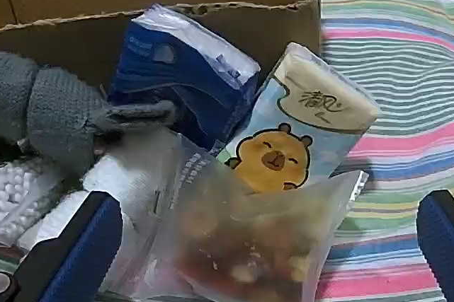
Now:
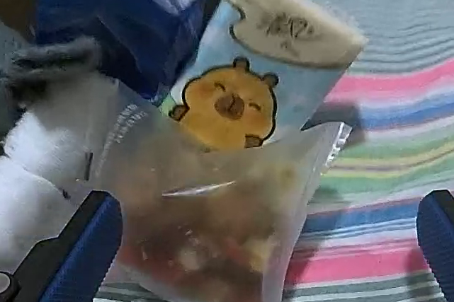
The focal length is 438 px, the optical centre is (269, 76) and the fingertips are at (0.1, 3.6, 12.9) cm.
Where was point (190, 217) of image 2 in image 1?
[248, 239]
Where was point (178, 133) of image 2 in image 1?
[233, 178]
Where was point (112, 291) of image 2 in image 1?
out of view
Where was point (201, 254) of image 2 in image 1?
[256, 267]
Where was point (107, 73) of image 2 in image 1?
[172, 129]
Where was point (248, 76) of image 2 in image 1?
[290, 137]
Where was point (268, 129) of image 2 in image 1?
[302, 178]
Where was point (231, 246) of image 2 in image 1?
[278, 262]
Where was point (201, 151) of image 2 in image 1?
[249, 193]
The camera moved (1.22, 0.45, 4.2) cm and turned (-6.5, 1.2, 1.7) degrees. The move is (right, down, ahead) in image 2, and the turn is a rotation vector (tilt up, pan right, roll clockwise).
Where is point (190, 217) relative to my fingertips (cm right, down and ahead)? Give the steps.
Match in image 1: (248, 239)
Lens distortion: small
Without the rotation = (248, 239) rotated by (6.5, -1.2, -1.7) degrees = (244, 185)
Parallax in x = 244 - 190 = 54 px
Pixels from centre = 244 - 269 = -25 px
Depth = (focal length * move right - pixels from centre * move ahead) / parallax = (438 * 1.22 - (-25) * 4.2) / 54 = (534.36 - (-105)) / 54 = 639.36 / 54 = 11.8 cm
Right of the camera ~ -2.2 cm
Down from the camera ~ 4.0 cm
From the fingertips = (right, down, depth) - fingertips = (-2.2, 4.0, 11.8) - (0.1, 3.6, 12.9) = (-2.3, 0.4, -1.1) cm
Between the fingers? maybe
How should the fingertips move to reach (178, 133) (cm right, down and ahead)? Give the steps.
Match in image 1: (233, 178)
Lens distortion: small
Without the rotation = (233, 178) rotated by (6.5, -1.2, -1.7) degrees = (227, 128)
Parallax in x = 227 - 178 = 49 px
Pixels from centre = 227 - 269 = -42 px
Depth = (focal length * move right - pixels from centre * move ahead) / parallax = (438 * 1.22 - (-42) * 4.2) / 49 = (534.36 - (-176.4)) / 49 = 710.76 / 49 = 14.5 cm
Right of the camera = (x - centre x) * depth / focal length = (178 - 269) * 14.5 / 438 = -3.0 cm
Down from the camera = (y - centre y) * depth / focal length = (133 - 76) * 14.5 / 438 = 1.9 cm
From the fingertips = (right, down, depth) - fingertips = (-3.0, 1.9, 14.5) - (0.1, 3.6, 12.9) = (-3.1, -1.7, 1.6) cm
Between the fingers? no
